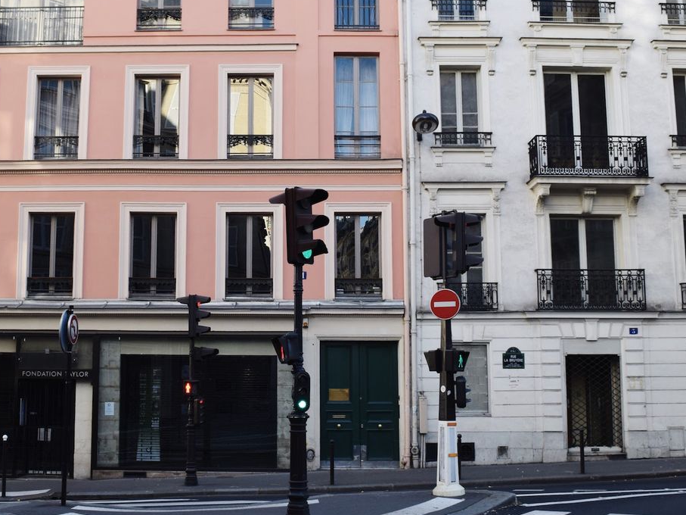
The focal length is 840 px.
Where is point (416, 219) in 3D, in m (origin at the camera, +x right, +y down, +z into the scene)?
(1.75, -0.92, 20.42)

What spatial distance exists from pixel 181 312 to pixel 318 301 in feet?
10.7

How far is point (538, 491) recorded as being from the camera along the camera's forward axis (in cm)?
1497

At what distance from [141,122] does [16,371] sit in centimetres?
684

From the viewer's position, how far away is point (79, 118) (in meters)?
20.6

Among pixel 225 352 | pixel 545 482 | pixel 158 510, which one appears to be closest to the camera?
pixel 158 510

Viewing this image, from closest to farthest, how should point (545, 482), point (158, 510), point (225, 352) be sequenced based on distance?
point (158, 510), point (545, 482), point (225, 352)

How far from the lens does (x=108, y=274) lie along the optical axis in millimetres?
20053

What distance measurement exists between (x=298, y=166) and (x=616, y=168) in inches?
304

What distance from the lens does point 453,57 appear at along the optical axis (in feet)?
69.7

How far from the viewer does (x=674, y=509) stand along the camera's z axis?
40.0 feet

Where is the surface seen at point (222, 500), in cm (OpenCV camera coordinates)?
(-218, 439, 1509)

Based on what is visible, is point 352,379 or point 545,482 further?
point 352,379

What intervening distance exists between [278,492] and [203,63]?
424 inches

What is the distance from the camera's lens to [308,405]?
33.7 feet

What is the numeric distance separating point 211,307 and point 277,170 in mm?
3721

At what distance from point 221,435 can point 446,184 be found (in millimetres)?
8042

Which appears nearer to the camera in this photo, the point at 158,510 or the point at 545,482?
the point at 158,510

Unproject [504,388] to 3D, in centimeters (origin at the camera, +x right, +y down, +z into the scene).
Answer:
(376, 306, 2004)

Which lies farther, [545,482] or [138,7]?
[138,7]

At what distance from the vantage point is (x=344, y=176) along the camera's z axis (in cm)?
2057

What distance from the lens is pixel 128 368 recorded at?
19.7 meters

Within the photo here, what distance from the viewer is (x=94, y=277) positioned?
20.0m
